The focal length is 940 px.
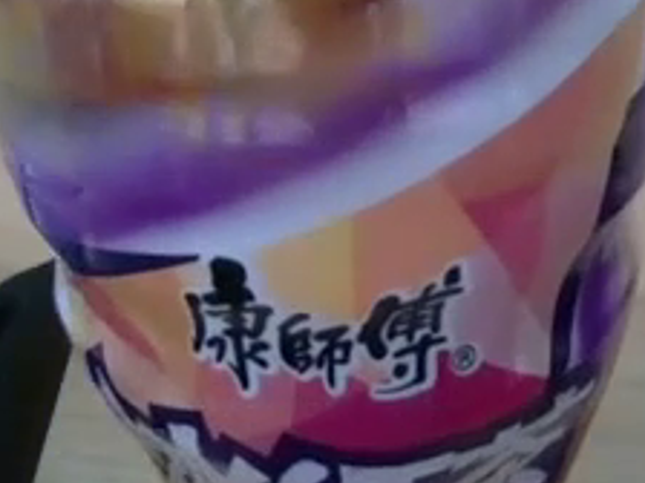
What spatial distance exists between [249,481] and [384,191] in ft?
0.105

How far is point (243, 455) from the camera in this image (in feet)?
0.260

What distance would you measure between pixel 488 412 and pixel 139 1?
0.137 ft

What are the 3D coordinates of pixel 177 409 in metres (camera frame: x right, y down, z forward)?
(-0.012, 0.014, 0.079)

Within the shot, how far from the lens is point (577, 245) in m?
0.074

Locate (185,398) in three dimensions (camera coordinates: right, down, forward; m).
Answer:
(-0.011, 0.013, 0.078)

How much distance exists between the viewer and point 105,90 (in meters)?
0.064

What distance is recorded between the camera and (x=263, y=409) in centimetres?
7.5

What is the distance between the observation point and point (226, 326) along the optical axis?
0.071 m

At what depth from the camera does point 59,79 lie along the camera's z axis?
0.214 feet

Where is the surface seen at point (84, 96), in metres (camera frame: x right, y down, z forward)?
(-0.016, -0.009, 0.065)

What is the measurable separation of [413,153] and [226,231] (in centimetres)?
1.4

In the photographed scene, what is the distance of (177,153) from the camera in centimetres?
6.4

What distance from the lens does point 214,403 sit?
77 millimetres

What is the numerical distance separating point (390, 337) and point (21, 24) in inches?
1.32

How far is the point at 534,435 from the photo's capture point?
0.084 m
